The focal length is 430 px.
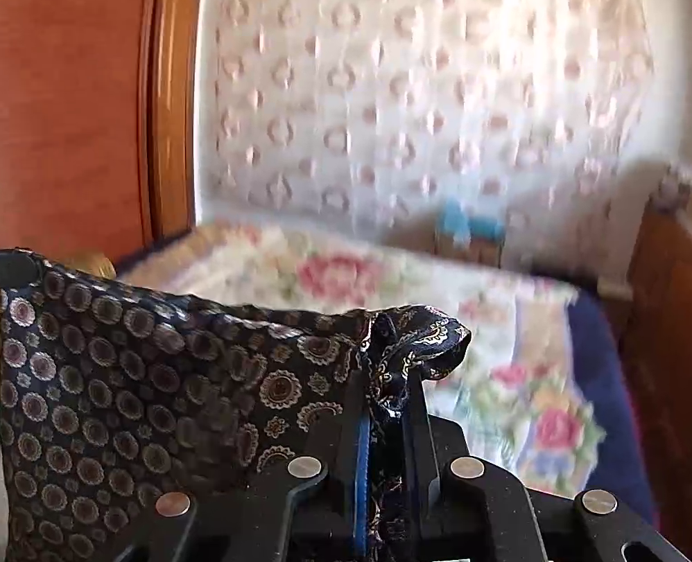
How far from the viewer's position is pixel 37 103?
892 millimetres

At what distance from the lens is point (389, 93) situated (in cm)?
196.8

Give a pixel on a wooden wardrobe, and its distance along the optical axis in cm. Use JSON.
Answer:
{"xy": [61, 46], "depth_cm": 89.4}

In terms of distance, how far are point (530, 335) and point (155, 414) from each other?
1168mm

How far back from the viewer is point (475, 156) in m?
1.976

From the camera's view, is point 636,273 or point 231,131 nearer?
point 636,273

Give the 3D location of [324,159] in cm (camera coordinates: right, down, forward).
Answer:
(-11.7, -62.3, 219.6)

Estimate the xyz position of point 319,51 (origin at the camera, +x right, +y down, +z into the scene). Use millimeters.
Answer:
(-151, -1134, 1970)

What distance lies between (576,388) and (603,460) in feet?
0.812

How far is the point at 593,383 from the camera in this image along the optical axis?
38.30 inches

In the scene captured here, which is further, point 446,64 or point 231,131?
point 231,131

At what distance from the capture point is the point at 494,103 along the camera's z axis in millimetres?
1842

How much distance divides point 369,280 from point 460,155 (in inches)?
37.76

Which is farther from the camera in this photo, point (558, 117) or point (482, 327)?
point (558, 117)

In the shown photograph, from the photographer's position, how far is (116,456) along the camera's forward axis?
0.577ft

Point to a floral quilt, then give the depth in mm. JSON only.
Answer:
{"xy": [358, 281], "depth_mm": 1408}

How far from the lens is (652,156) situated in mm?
1671

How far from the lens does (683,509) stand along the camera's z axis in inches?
39.24

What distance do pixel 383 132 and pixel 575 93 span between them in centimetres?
94.4
